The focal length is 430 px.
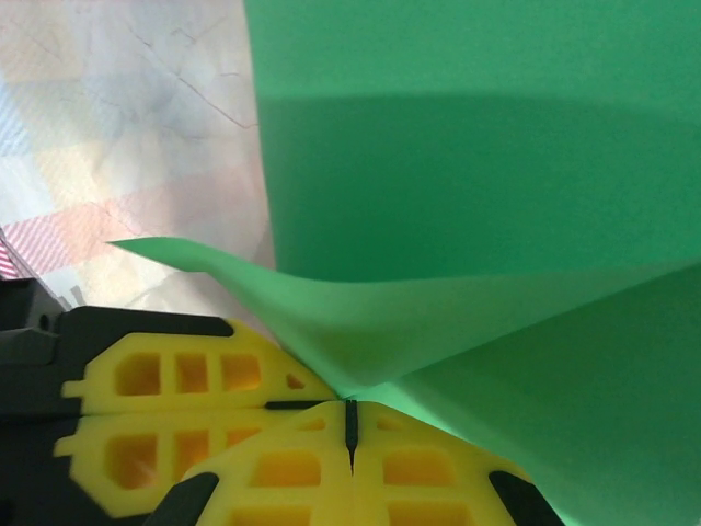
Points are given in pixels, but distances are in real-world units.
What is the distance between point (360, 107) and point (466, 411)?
62mm

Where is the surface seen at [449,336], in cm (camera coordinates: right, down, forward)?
(1.8, 1.2, 7.3)

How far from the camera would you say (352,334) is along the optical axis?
0.086m

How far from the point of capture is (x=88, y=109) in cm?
17.3

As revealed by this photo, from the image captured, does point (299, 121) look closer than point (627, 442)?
No

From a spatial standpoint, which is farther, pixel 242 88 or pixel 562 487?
pixel 242 88

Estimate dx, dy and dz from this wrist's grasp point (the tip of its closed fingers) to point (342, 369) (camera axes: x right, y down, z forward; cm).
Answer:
(-0.2, -1.2, 0.2)

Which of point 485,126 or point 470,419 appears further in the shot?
point 470,419

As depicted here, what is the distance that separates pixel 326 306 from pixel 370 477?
0.034 m

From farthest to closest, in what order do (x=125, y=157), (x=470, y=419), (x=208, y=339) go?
(x=125, y=157)
(x=208, y=339)
(x=470, y=419)

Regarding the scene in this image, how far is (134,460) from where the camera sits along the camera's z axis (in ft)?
0.294

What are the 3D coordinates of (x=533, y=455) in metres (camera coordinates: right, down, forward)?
(0.035, 0.035, 0.079)

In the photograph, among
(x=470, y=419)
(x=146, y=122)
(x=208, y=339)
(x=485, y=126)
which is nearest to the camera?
(x=485, y=126)

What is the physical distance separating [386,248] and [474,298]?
2.5 cm

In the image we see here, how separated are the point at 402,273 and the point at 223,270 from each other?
44mm

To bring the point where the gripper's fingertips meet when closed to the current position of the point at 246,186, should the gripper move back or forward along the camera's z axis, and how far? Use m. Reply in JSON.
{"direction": "forward", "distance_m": 0.021}

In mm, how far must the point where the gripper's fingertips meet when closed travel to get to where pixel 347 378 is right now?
10

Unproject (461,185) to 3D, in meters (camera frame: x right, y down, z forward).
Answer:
(0.019, -0.013, 0.070)

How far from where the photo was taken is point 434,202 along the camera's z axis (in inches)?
2.93

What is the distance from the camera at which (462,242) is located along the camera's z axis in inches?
2.89

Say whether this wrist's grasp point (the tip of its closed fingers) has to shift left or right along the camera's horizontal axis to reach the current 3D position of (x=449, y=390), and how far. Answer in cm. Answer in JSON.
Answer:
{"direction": "right", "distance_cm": 2.0}

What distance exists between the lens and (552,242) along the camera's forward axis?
0.063m

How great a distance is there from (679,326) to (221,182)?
0.352 feet

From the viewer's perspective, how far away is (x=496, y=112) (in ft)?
0.202

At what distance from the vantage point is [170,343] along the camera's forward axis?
0.104 metres

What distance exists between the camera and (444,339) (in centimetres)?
7.4

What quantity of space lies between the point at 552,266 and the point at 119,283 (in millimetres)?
235
